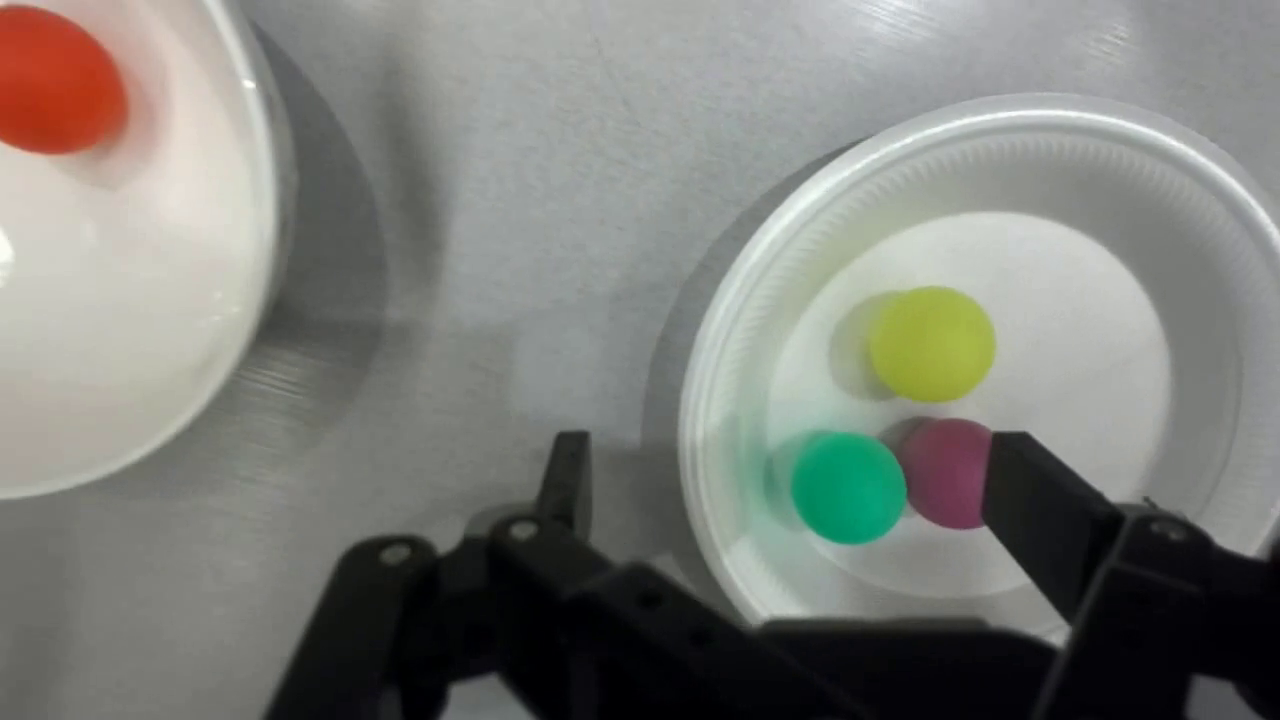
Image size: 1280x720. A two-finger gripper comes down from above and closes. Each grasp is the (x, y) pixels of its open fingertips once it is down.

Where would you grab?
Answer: [[770, 504], [973, 410]]

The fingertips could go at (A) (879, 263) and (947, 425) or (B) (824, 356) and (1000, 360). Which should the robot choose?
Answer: B

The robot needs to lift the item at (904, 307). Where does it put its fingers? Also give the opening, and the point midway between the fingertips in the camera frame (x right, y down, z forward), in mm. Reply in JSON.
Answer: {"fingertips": [[858, 387], [980, 291]], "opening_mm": 54, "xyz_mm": [99, -8, 264]}

